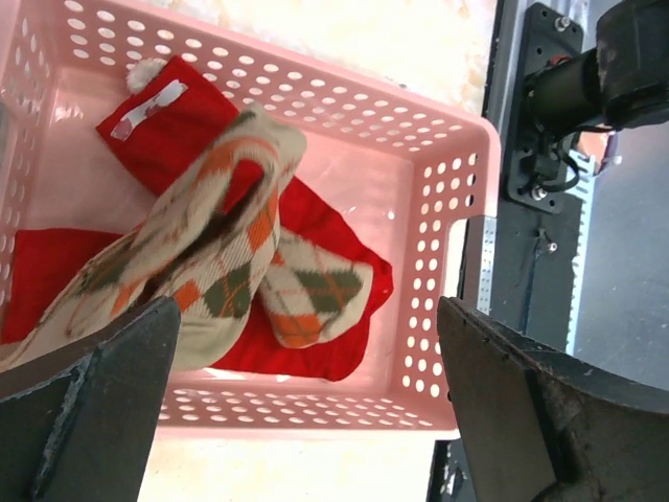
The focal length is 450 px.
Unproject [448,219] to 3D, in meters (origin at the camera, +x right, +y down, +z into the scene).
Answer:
(0.082, -0.023, 0.333)

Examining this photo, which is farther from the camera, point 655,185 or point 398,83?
point 655,185

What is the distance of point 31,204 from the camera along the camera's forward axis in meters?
0.258

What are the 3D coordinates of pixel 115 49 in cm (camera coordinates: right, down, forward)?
(-12.6, -11.6, 25.1)

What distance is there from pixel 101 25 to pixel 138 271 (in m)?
0.136

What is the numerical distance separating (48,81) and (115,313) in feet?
0.509

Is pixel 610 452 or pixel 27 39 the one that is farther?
pixel 27 39

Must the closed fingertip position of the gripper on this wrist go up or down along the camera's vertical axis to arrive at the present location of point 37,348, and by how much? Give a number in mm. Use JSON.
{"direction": "down", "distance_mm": 26}

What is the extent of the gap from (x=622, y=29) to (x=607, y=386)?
0.346 m

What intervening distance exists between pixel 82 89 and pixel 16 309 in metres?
0.140

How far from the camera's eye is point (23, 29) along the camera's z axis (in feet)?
0.671

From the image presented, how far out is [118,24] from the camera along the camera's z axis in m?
0.229

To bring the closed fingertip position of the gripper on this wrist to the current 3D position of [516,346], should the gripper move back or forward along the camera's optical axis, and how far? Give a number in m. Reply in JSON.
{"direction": "back", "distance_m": 0.047}

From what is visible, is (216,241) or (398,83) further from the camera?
(398,83)

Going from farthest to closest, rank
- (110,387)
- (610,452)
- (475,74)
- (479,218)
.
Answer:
(475,74)
(479,218)
(110,387)
(610,452)

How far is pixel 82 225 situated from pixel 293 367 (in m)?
0.169

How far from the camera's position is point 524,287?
0.422 metres

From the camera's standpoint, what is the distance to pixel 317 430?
0.810 ft

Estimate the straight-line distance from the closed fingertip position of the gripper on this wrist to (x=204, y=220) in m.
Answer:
0.088

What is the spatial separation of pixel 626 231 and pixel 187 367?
0.465 metres

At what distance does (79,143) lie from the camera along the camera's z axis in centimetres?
27.3

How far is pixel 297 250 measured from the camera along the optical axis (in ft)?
0.877

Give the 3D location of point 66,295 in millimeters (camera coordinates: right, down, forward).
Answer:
(-134, 22, 217)

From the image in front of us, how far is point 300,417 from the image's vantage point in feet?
0.855

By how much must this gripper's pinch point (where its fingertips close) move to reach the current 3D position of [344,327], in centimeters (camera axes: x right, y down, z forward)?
(1.5, 3.0, 14.5)

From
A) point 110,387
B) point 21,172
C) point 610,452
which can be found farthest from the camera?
point 21,172

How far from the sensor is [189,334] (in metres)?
0.251
